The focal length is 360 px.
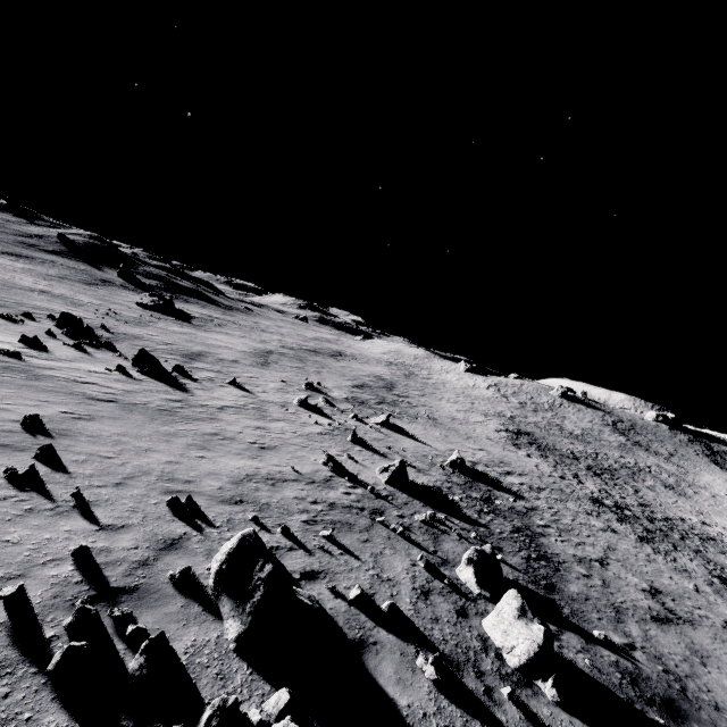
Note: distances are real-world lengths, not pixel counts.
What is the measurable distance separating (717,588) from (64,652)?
2674 cm

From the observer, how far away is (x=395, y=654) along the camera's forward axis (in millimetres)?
6902

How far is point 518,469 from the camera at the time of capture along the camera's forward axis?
29516 millimetres

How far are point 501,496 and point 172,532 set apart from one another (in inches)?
732

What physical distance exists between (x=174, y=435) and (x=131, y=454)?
2.91 m

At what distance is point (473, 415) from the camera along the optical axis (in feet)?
164

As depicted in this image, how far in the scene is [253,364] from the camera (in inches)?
1534

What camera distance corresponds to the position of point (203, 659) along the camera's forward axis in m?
5.23

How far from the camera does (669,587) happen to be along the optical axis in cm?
1648

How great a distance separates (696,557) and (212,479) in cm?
2877

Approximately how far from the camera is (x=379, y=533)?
12.0m

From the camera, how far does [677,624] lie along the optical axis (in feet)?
44.1

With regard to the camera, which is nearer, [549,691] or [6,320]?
[549,691]

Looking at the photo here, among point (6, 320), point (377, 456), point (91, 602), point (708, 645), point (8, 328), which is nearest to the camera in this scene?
point (91, 602)

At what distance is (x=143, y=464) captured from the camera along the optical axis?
1046cm

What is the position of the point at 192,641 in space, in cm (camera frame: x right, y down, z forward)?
(-256, 415, 544)

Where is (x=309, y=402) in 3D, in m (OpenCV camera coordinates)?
(-4.33, 3.14, 29.16)

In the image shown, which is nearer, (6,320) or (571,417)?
(6,320)

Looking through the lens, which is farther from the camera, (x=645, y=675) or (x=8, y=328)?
(x=8, y=328)

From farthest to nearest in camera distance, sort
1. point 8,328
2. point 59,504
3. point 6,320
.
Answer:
1. point 6,320
2. point 8,328
3. point 59,504

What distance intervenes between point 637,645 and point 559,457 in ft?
111

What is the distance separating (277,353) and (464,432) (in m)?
28.0

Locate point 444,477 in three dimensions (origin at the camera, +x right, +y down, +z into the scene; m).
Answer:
(4.73, 6.64, 21.16)
